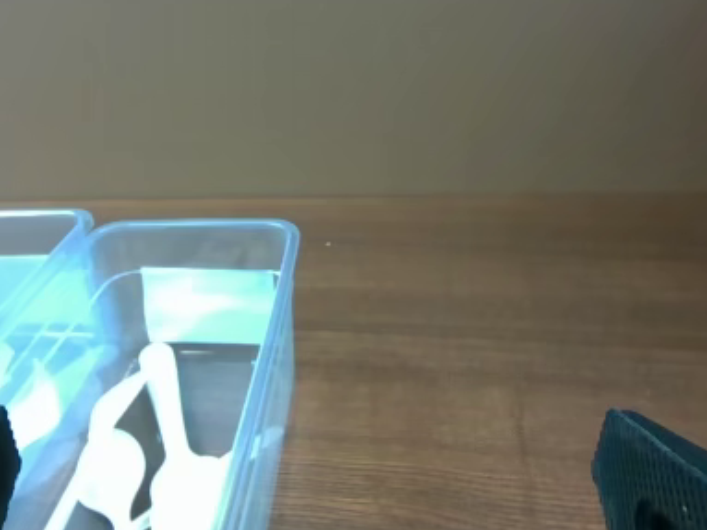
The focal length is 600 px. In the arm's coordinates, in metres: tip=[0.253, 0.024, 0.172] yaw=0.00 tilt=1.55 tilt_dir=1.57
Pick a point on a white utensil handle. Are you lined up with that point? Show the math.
White utensil handle: pixel (155, 357)
Spot straight below the gripper: below the picture
Gap right in the picture ≈ -0.109 m
Gap up in the picture ≈ 0.239 m
Picture right, in the arm's axes = (cos(yaw), sin(yaw)) = (cos(0.00), sin(0.00)) = (1.000, 0.000)
Picture up, in the arm's axes = (-sin(yaw), cos(yaw)) = (0.000, 1.000)
Move = gap right * picture right + gap up * picture up = -0.109 * (1.000, 0.000) + 0.239 * (0.000, 1.000) = (-0.109, 0.239) m
New position = tip + move = (0.253, 0.024) + (-0.109, 0.239) = (0.144, 0.263) m
Length of the move = sqrt((-0.109)^2 + 0.239^2) = 0.263 m
Lined up (within 0.02 m)? 0.263 >= 0.02, so no
